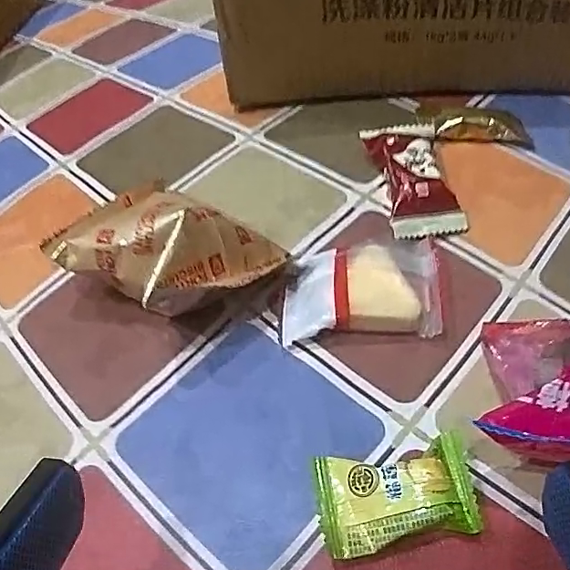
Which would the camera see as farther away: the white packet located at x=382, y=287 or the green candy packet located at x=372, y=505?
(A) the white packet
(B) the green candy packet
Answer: A
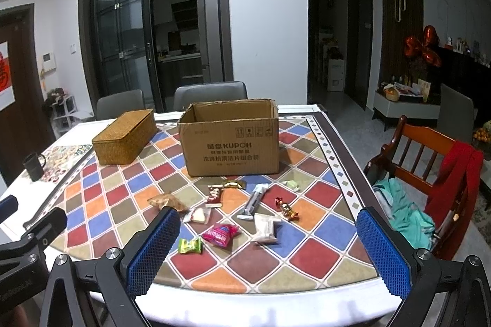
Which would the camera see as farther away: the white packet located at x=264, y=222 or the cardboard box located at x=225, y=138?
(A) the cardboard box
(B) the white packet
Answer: A
